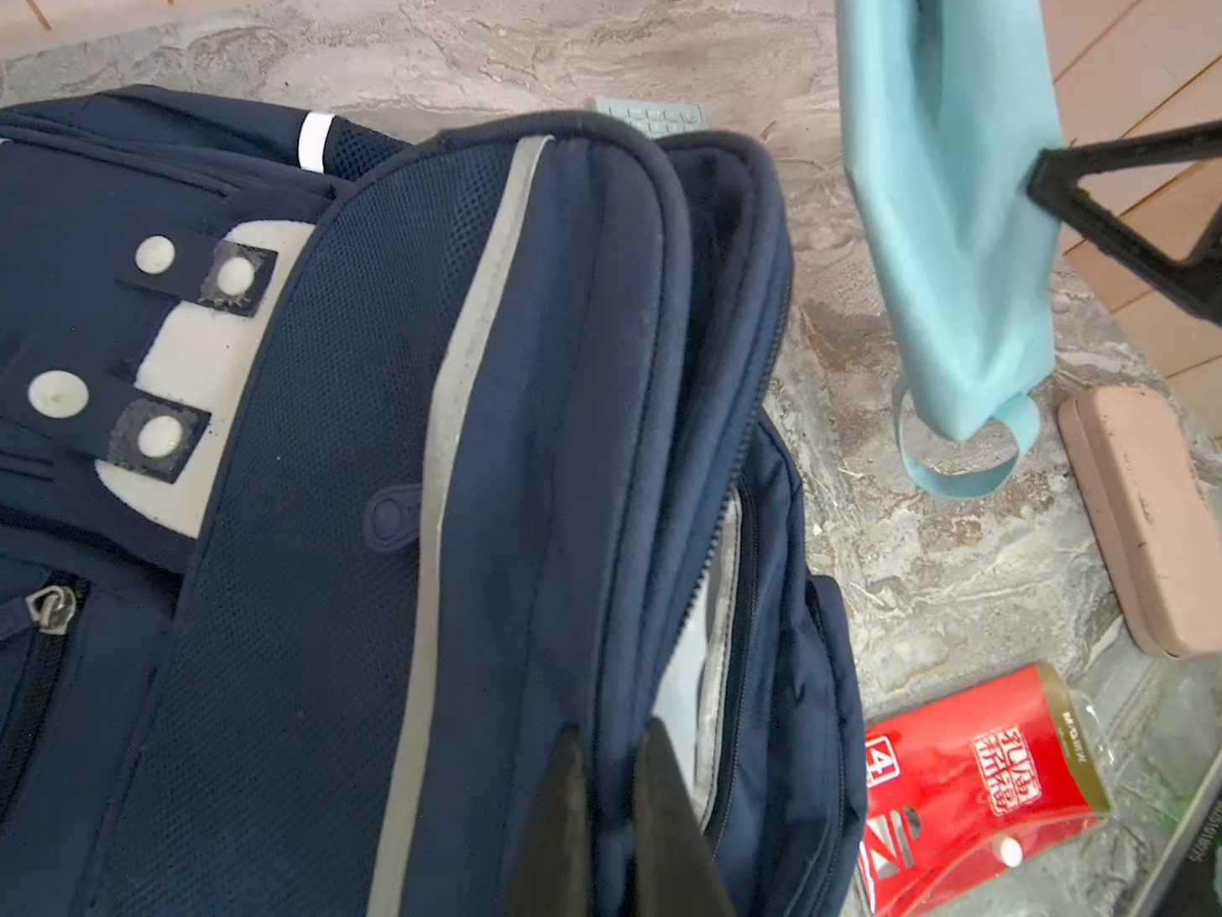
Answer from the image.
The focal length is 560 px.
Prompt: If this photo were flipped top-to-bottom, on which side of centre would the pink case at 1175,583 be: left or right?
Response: right

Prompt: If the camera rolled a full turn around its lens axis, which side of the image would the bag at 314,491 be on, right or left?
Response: left

